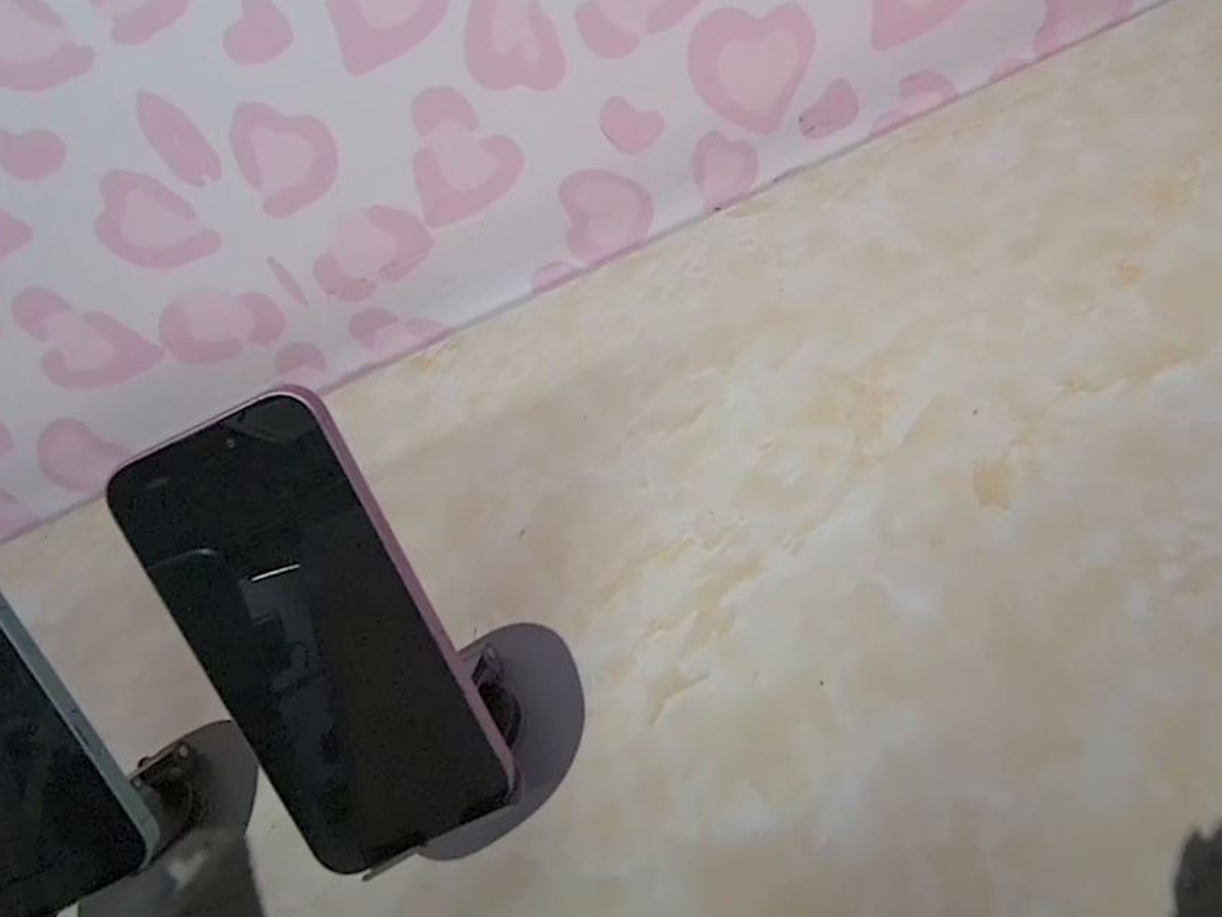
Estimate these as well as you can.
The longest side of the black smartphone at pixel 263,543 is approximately 144 mm.
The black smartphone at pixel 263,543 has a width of 72 mm.
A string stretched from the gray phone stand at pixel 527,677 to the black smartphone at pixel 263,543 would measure 129 mm.
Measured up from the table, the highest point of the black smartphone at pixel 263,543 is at 153 mm.
